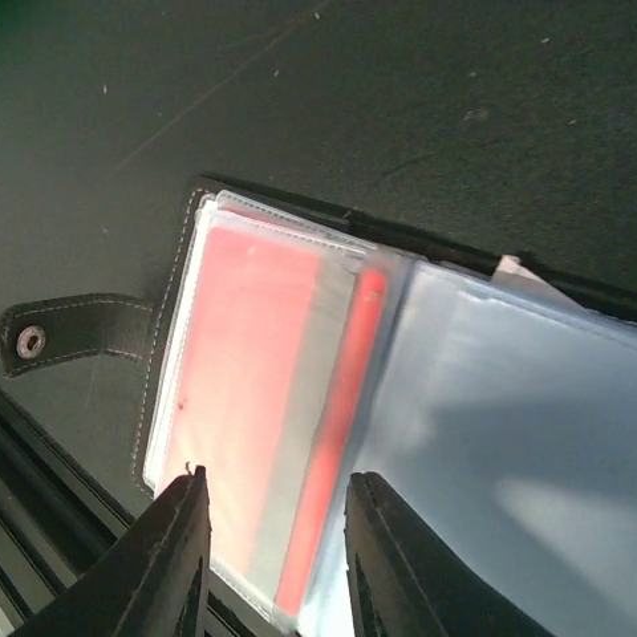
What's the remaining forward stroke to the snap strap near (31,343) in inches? 2.1 inches.
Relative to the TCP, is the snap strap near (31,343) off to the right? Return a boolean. False
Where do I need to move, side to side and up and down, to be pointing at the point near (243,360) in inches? Left by 0.3 inches / up by 0.1 inches.
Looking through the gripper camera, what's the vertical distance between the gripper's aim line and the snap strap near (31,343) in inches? Up by 0.1 inches.
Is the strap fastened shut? No, it's undone.
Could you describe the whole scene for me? A dark holder with stitched edges lies open on a dark, slightly scuffed surface, its clear plastic sleeves showing red on the left and pale blue-grey on the right. A strap with a round metal snap sticks out to the left. Two black gripper fingers reach in from the bottom, and some dark rails or ridges run across the lower left corner.
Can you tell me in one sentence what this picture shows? An open, dark card holder with clear plastic sleeves and a snap strap lies on a dark surface, with two black gripper fingers in front of it.
